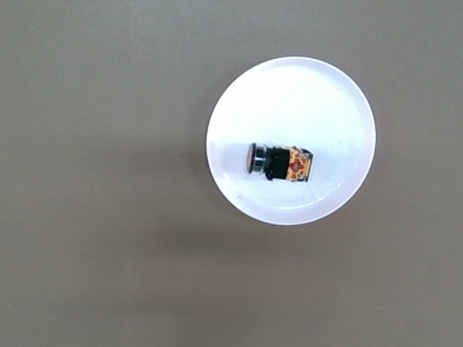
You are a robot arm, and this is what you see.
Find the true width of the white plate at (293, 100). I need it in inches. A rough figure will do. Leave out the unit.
7
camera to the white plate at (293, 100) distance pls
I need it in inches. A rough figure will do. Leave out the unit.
20
